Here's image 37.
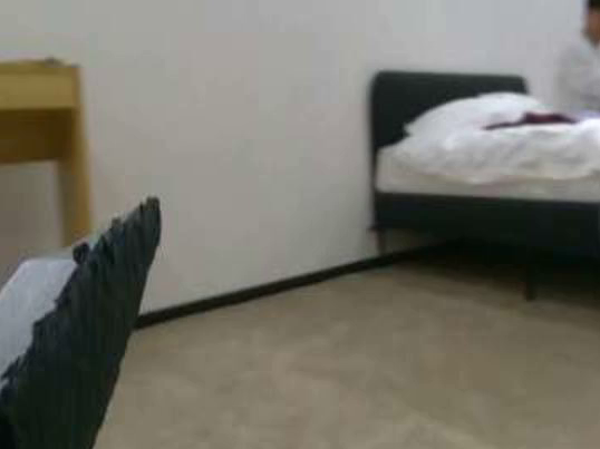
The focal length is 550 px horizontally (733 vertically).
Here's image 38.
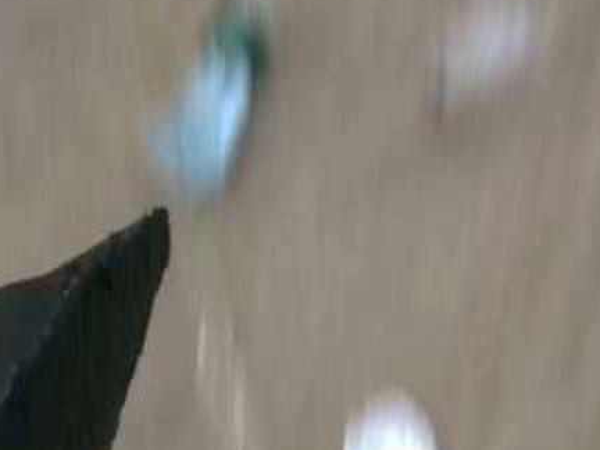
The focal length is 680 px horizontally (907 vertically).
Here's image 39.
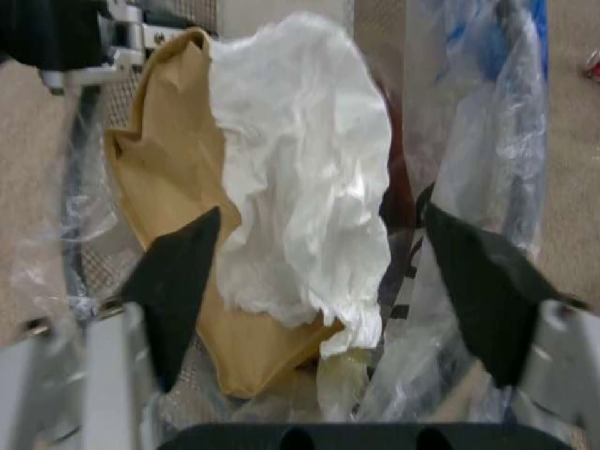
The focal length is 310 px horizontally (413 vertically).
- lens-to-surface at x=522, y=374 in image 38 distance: 0.5 m
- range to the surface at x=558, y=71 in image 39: 0.7 m
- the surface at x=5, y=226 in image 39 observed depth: 0.6 m
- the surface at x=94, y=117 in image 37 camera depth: 2.3 m
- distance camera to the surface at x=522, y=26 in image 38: 0.6 m
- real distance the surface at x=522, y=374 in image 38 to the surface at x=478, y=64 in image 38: 0.2 m
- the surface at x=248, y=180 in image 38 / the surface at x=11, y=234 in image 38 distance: 0.3 m
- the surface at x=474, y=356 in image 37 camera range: 1.8 m
